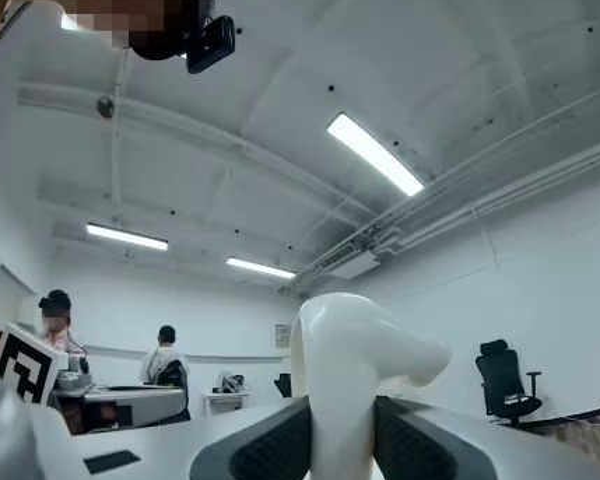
how far away is the spot at 199,193 from the camera in this shot
In metres, please. Answer in JSON. Answer: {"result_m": 3.07}
For this photo, is the spot at 245,353 or the spot at 529,351 closer to the camera? Answer in JSON. Answer: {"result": "spot at 529,351"}
What distance separates the spot at 297,198 from the camera (metres)? Answer in JSON. Answer: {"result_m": 2.98}
Depth reading at the spot at 476,116 (metres)? Answer in JSON. Answer: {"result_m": 2.05}
In the actual world, the spot at 281,186 is how far from the spot at 245,353 (metres)? Answer in JSON. Answer: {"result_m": 3.25}
